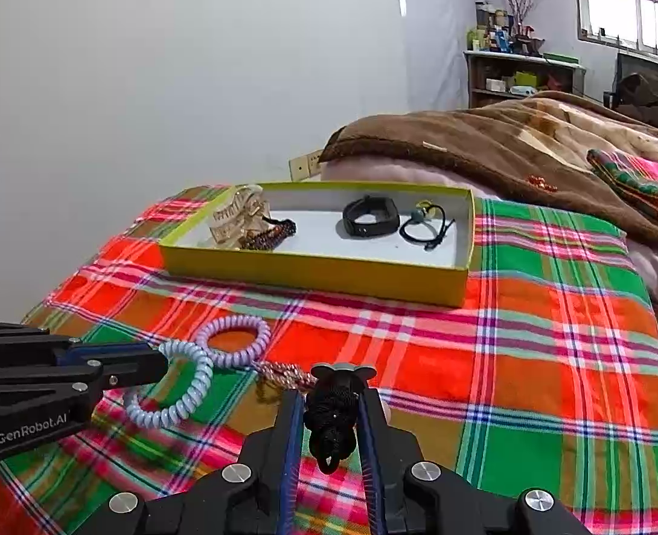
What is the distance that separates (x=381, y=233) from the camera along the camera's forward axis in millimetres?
347

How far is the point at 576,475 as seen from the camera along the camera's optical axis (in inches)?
5.30

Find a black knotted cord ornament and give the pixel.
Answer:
(332, 416)

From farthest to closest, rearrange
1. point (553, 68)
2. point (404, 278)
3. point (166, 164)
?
point (553, 68) → point (166, 164) → point (404, 278)

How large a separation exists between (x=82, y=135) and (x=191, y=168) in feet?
1.21

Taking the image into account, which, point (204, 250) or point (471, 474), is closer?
point (471, 474)

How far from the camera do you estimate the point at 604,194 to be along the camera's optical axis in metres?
0.48

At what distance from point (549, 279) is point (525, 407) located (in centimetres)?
13.8

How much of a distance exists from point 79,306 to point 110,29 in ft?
2.86

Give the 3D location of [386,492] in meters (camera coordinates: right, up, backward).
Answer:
(0.012, -0.046, -0.066)

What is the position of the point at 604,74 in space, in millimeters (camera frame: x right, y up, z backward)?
(1786, 1333, -1688)

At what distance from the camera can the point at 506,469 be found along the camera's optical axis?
0.488 ft

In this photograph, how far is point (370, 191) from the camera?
39.2 cm

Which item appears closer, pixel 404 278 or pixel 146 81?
pixel 404 278

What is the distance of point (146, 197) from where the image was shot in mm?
988

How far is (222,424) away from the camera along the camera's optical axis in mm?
193

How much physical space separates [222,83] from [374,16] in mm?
834

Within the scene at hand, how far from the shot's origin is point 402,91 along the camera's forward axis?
1.67m
